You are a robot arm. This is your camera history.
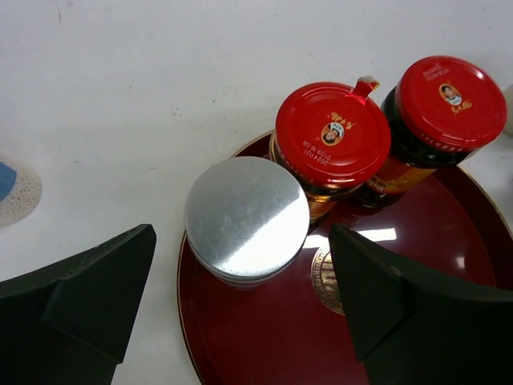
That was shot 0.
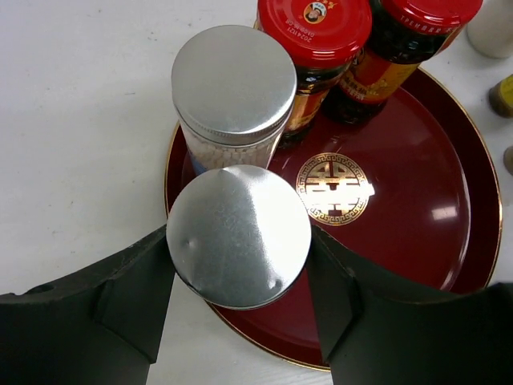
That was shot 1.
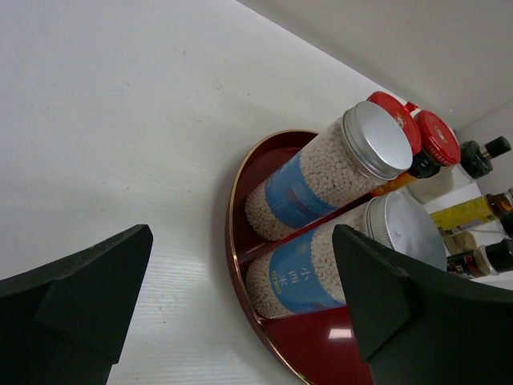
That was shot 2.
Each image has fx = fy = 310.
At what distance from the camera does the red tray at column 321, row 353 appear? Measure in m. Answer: About 0.290 m.
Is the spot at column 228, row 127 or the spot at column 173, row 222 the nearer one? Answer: The spot at column 173, row 222.
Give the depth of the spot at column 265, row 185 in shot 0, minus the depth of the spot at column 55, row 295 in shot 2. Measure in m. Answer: 0.066 m.
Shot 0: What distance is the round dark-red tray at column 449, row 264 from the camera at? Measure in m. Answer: About 0.291 m.
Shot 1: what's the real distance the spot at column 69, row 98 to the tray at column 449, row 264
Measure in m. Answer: About 0.388 m.
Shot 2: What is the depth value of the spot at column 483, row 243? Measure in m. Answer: About 0.593 m.
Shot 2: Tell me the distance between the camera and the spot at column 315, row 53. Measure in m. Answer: About 0.558 m.
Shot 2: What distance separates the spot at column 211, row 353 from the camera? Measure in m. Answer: About 0.241 m.
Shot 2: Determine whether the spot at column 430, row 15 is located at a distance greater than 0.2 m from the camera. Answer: Yes.
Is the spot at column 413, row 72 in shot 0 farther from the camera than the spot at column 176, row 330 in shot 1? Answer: No.
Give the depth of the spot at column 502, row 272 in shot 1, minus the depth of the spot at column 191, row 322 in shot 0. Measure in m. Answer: 0.039 m.
